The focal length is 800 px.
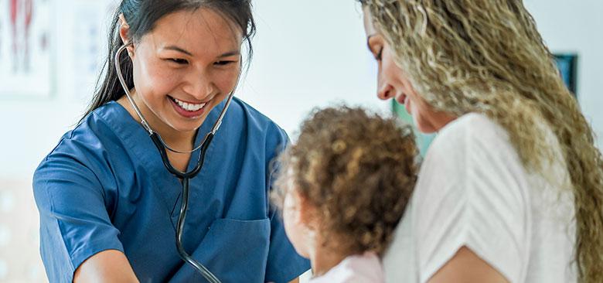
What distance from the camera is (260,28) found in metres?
3.21

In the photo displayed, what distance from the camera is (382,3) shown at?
0.98m

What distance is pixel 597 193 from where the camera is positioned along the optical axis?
3.08 ft

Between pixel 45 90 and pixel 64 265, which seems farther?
pixel 45 90

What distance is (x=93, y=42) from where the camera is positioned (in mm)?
3600

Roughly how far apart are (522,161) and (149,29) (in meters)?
0.79

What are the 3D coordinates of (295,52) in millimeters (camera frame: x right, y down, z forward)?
(-24, -359, 3232)

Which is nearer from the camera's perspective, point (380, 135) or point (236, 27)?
point (380, 135)

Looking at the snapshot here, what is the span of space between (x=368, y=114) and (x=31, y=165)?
9.82 ft

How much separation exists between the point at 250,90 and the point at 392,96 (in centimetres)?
221

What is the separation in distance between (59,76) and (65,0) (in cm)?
34

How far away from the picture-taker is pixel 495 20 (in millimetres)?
940

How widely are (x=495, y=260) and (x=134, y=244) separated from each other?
2.70ft

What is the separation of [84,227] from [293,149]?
0.52 m

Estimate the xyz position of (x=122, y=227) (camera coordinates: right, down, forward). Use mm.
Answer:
(-332, 160, 1480)

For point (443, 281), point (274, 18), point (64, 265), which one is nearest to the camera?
point (443, 281)

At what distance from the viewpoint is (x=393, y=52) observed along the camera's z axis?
0.96 meters

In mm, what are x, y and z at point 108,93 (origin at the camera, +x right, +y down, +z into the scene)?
(-387, -97, 1602)

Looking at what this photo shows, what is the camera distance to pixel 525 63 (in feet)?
3.04

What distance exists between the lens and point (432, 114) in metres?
0.98

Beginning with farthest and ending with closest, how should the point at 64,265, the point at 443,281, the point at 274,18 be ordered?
the point at 274,18, the point at 64,265, the point at 443,281

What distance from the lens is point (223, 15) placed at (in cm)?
143

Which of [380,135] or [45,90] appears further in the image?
[45,90]
